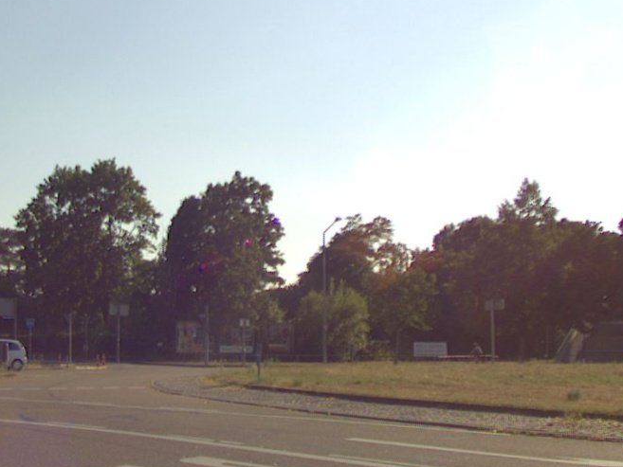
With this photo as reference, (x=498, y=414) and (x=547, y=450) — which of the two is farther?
(x=498, y=414)

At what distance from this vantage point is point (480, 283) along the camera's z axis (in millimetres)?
70999

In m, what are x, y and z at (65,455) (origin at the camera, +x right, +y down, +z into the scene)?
(-2.96, 2.63, 11.11)

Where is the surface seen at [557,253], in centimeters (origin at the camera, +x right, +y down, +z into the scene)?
(1651, 150, 7098)

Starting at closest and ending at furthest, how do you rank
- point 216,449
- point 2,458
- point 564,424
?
point 2,458, point 216,449, point 564,424

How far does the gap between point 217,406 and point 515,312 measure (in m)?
54.3

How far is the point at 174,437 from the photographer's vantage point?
529 inches

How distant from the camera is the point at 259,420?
16.4 meters

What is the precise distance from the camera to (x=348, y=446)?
12.6m

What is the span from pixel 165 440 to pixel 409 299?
58329 mm

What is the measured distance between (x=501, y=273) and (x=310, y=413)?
55.5m

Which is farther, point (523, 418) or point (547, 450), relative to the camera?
point (523, 418)

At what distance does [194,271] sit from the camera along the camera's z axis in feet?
260

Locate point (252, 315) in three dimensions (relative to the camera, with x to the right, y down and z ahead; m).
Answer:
(-4.97, 6.69, 79.79)

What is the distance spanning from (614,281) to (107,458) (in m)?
65.0

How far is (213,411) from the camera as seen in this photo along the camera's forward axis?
18.0 metres

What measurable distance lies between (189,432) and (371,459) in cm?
382

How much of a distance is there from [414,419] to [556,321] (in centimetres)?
5598

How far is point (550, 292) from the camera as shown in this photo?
69557 mm

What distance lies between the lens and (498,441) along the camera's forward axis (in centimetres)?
1339

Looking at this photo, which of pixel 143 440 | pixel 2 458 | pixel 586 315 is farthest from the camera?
pixel 586 315

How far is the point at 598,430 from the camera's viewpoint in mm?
14396
